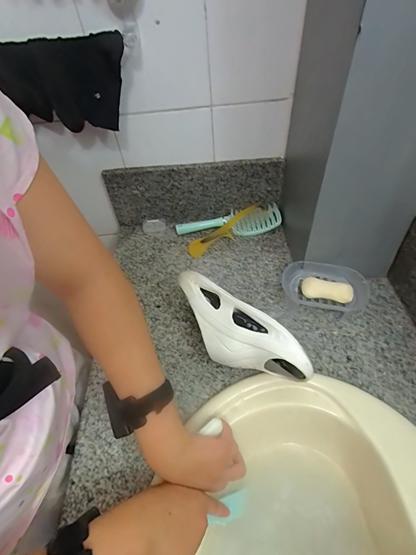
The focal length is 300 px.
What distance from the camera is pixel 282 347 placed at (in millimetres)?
413

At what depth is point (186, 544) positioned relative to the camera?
13.44 inches

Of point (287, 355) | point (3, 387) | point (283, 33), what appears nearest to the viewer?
point (3, 387)

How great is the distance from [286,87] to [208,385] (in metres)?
0.553

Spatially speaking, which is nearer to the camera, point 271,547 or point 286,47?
point 271,547

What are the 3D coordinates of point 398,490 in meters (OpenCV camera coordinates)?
(0.251, 0.281, 0.398)

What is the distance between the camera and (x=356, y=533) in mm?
426

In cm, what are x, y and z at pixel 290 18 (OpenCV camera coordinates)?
(13.6, -42.5, 49.7)

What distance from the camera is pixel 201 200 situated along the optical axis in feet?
2.380

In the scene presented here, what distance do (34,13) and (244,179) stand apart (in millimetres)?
452

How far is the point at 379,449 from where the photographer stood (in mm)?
424

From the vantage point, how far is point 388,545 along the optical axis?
0.413m

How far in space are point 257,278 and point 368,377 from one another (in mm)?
271

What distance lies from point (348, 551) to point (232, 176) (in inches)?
26.58

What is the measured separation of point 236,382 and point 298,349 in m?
0.137

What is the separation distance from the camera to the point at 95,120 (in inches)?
20.85

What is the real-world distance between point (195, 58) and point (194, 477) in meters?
0.688

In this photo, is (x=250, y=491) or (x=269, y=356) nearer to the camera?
(x=269, y=356)

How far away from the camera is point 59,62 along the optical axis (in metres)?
0.472

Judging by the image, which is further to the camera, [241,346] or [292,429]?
[292,429]

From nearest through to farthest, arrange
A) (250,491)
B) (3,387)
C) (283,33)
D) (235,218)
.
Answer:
(3,387), (250,491), (283,33), (235,218)

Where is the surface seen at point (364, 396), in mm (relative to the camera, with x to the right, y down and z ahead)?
(246, 187, 474)

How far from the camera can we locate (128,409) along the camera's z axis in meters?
0.343
